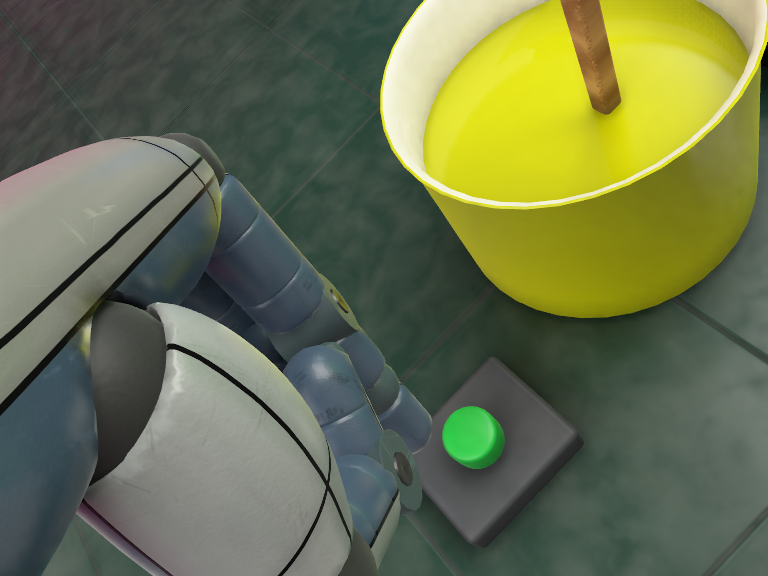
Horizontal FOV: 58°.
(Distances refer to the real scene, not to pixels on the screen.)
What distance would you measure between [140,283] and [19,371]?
2.5 cm

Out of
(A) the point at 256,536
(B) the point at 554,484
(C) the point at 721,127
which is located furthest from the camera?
(B) the point at 554,484

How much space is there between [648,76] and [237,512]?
0.532 m

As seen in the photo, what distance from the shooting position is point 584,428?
0.553 metres

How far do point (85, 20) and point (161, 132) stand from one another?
0.416 meters

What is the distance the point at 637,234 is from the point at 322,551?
42.7 centimetres

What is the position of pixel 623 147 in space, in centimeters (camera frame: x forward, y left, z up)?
(51.2, -17.7, 10.4)

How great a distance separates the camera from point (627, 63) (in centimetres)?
54.4

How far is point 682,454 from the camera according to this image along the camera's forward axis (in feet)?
1.689

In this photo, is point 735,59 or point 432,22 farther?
point 432,22

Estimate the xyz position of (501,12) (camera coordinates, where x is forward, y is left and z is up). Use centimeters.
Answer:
(60.9, -10.3, 24.2)

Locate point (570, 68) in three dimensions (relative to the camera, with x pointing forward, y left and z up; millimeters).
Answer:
(566, -152, 179)

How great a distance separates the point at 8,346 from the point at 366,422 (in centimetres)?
7.9

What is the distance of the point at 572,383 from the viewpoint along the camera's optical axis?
57.3 cm

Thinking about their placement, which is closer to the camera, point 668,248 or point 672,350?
point 668,248

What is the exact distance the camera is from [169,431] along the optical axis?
3.10 inches

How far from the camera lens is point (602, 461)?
0.536m

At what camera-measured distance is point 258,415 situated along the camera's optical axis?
8.6 centimetres

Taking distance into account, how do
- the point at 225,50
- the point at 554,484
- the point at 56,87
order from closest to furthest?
the point at 554,484
the point at 225,50
the point at 56,87

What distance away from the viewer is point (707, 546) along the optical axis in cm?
48.3

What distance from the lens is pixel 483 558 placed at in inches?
21.35

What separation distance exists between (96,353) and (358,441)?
0.066 meters
